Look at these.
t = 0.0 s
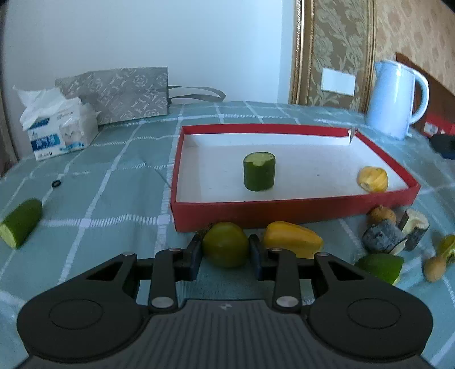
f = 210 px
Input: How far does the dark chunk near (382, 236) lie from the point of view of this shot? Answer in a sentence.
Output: From the lens, the dark chunk near (382, 236) is about 14.4 cm away.
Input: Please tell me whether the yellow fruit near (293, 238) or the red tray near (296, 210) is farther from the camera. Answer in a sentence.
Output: Of the pair the yellow fruit near (293, 238) and the red tray near (296, 210), the one farther out is the red tray.
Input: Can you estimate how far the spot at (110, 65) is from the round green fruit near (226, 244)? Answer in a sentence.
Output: The 3D distance between the round green fruit near (226, 244) and the spot at (110, 65) comes to 79.1 cm.
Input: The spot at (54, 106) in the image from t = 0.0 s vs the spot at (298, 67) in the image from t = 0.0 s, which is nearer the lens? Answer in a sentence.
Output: In the depth comparison of the spot at (54, 106) in the image from t = 0.0 s and the spot at (298, 67) in the image from t = 0.0 s, the closer one is the spot at (54, 106) in the image from t = 0.0 s.
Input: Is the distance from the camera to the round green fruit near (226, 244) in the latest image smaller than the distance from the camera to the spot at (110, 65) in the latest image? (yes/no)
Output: Yes
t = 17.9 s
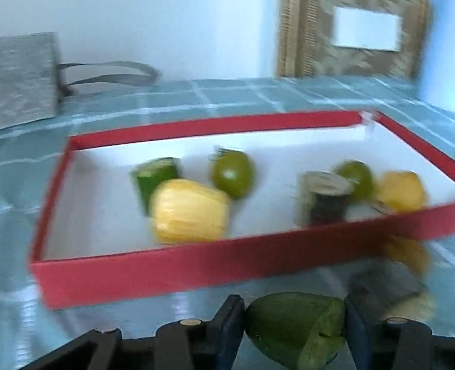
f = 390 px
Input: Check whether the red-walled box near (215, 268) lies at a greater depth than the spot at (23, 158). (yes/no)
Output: No
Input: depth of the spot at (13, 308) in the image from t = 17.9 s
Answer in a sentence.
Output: Along the camera's viewing axis, the spot at (13, 308) in the image from t = 17.9 s is 19.5 cm out.
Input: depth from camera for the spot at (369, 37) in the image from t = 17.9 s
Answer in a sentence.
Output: The spot at (369, 37) in the image from t = 17.9 s is at a depth of 79.6 cm.
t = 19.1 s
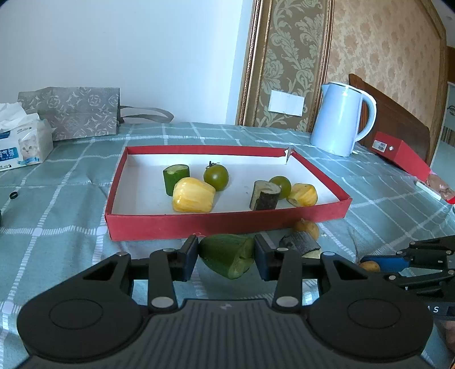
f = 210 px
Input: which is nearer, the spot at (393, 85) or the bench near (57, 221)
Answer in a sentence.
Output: When the spot at (393, 85) and the bench near (57, 221) are compared by distance to the camera, the closer is the bench near (57, 221).
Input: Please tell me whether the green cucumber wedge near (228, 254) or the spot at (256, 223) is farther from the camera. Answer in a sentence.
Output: Checking the green cucumber wedge near (228, 254) against the spot at (256, 223), the farther from the camera turns out to be the spot at (256, 223).
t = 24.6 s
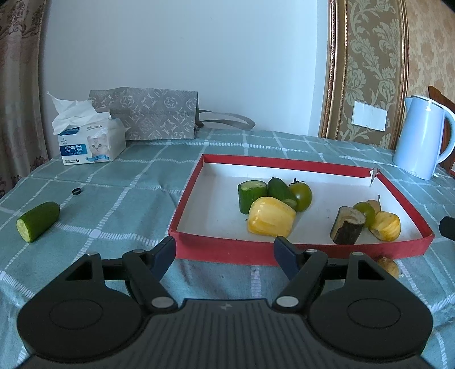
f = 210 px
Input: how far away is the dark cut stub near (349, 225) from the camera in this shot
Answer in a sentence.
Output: The z-distance from the camera to the dark cut stub near (349, 225) is 19.4 cm.
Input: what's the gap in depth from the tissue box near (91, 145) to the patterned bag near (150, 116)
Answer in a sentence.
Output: The extra depth of the patterned bag near (150, 116) over the tissue box near (91, 145) is 11.7 cm.
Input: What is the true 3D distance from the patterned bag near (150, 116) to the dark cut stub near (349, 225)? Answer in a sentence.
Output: Measured in 3D, the distance from the patterned bag near (150, 116) to the dark cut stub near (349, 225) is 46.5 cm.
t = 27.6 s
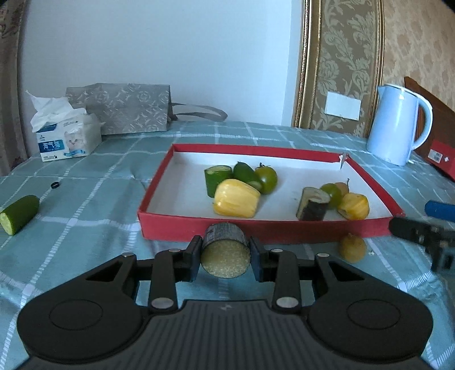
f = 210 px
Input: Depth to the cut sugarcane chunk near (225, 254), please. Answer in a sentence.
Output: The cut sugarcane chunk near (225, 254) appears at a camera distance of 12.9 cm.
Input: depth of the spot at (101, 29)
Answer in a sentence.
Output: The range from the camera to the spot at (101, 29) is 54.6 cm.
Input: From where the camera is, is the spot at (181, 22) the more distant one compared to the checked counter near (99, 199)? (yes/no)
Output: Yes
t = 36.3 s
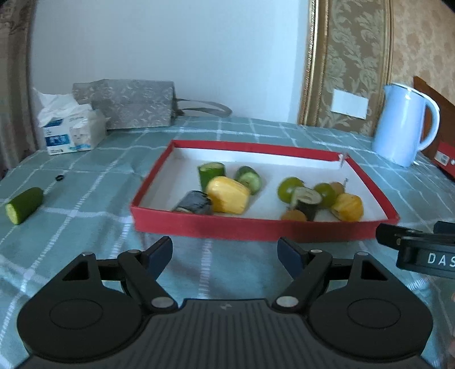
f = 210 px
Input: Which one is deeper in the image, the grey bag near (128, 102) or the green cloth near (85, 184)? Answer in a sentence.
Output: Of the green cloth near (85, 184) and the grey bag near (128, 102), the one with the larger depth is the grey bag.
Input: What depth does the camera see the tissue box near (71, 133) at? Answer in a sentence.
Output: The tissue box near (71, 133) is at a depth of 34.9 cm.
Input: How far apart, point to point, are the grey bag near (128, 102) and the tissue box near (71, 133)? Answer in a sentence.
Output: The 3D distance between the grey bag near (128, 102) and the tissue box near (71, 133) comes to 17.0 cm.
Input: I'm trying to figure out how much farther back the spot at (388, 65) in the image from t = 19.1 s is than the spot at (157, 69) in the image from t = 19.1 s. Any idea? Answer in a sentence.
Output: The distance from the camera to the spot at (388, 65) in the image from t = 19.1 s exceeds that to the spot at (157, 69) in the image from t = 19.1 s by 28.2 cm.
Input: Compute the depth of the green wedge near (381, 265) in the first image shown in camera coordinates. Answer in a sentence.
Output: From where the picture was taken, the green wedge near (381, 265) in the first image shown is about 11.9 cm away.
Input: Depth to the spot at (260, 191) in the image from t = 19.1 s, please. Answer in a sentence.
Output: In camera coordinates, the spot at (260, 191) in the image from t = 19.1 s has a depth of 25.4 cm.
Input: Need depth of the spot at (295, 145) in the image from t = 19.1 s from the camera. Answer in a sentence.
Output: The estimated depth of the spot at (295, 145) in the image from t = 19.1 s from the camera is 59.2 cm.
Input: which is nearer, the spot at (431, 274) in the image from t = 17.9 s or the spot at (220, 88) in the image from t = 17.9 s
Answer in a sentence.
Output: Looking at the spot at (431, 274) in the image from t = 17.9 s and the spot at (220, 88) in the image from t = 17.9 s, the camera sits closer to the spot at (431, 274) in the image from t = 17.9 s.
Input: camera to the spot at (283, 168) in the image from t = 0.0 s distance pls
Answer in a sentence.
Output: In camera coordinates, the spot at (283, 168) in the image from t = 0.0 s has a depth of 27.5 cm.
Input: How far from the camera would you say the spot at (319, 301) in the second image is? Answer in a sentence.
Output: From the lens, the spot at (319, 301) in the second image is about 12.6 cm away.
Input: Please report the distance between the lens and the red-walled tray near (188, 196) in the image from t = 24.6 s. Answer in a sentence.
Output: The red-walled tray near (188, 196) in the image from t = 24.6 s appears at a camera distance of 24.7 cm.
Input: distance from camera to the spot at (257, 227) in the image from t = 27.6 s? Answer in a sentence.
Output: Along the camera's viewing axis, the spot at (257, 227) in the image from t = 27.6 s is 18.7 cm out.
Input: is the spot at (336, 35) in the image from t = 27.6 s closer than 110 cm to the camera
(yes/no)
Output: Yes
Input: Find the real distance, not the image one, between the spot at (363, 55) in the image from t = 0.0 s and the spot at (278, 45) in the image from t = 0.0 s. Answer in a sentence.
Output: The actual distance between the spot at (363, 55) in the image from t = 0.0 s and the spot at (278, 45) in the image from t = 0.0 s is close to 37.1 cm.
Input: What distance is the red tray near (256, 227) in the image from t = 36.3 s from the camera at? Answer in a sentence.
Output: The distance from the camera to the red tray near (256, 227) in the image from t = 36.3 s is 19.5 cm.
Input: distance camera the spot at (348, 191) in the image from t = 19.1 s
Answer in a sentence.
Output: In camera coordinates, the spot at (348, 191) in the image from t = 19.1 s has a depth of 37.8 cm.
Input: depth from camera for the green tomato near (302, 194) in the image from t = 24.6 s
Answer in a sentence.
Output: By my estimate, the green tomato near (302, 194) in the image from t = 24.6 s is 24.8 cm from the camera.
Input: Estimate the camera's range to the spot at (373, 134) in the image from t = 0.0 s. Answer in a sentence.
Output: The spot at (373, 134) in the image from t = 0.0 s appears at a camera distance of 46.3 cm.
